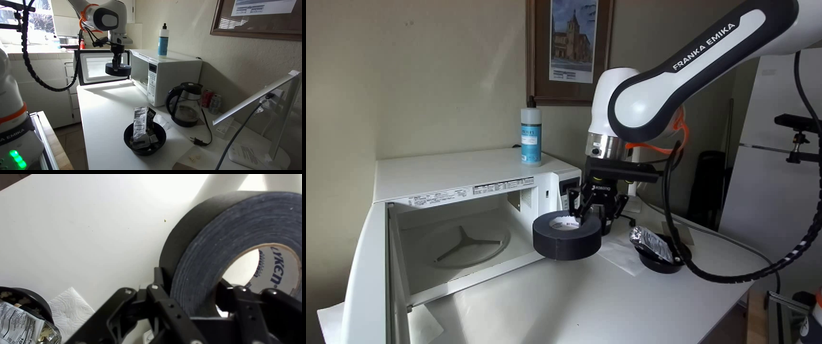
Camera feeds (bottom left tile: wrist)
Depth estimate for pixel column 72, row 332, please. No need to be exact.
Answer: I'd say 43 centimetres.
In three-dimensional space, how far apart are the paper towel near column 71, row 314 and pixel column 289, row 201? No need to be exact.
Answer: Roughly 45 centimetres in a straight line.
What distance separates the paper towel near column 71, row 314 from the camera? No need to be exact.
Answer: Roughly 42 centimetres from the viewpoint.
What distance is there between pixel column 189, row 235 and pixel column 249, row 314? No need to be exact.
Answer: Around 6 centimetres.
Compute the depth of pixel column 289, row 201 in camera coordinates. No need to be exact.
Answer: Maybe 11 centimetres.
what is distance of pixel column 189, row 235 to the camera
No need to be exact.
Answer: It's 12 centimetres away.
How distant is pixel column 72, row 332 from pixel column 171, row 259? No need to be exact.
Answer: roughly 40 centimetres
